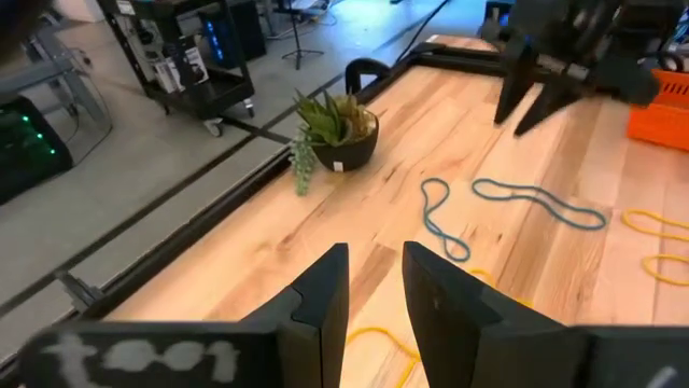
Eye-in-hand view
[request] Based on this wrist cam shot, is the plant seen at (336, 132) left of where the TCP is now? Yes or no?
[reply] Yes
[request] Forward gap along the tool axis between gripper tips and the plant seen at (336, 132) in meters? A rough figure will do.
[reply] Approx. 0.35 m
